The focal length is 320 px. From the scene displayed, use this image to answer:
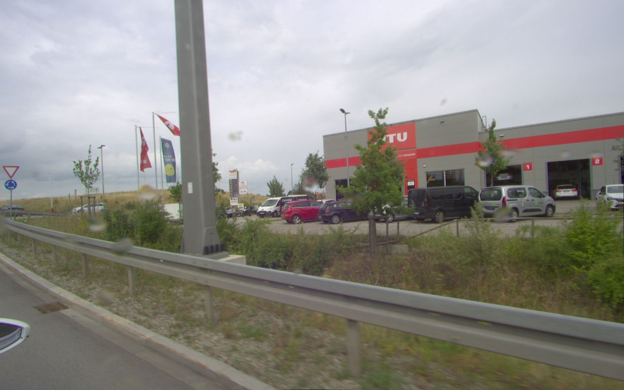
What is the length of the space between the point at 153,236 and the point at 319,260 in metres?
11.5

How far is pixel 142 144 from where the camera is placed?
25478 mm

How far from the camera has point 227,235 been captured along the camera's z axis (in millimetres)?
16091

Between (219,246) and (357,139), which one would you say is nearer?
(219,246)

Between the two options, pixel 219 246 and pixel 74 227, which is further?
pixel 74 227

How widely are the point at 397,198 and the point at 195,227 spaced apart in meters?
8.14

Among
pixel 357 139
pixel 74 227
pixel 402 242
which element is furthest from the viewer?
pixel 357 139

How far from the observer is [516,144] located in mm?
30620

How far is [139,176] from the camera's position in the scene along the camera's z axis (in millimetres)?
25053

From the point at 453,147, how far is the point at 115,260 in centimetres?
3326

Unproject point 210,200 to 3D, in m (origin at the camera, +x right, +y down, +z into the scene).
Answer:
(-2.03, -0.01, 6.36)

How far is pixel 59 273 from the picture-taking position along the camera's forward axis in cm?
639

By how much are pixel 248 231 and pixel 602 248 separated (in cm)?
1364

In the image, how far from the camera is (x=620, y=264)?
7.59m

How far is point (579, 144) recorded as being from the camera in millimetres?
28115

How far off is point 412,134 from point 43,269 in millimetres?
33576

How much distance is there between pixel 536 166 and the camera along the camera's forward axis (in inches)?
1174

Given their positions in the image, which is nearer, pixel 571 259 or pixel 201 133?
pixel 201 133

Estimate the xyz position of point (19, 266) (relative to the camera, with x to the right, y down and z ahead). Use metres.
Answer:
(-6.43, 1.37, 7.00)

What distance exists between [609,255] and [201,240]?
34.1ft

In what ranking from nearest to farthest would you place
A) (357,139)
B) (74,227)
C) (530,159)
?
1. (74,227)
2. (530,159)
3. (357,139)

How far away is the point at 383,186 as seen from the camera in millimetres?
12030

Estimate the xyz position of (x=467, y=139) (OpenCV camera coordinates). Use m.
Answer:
(15.51, -5.93, 31.95)
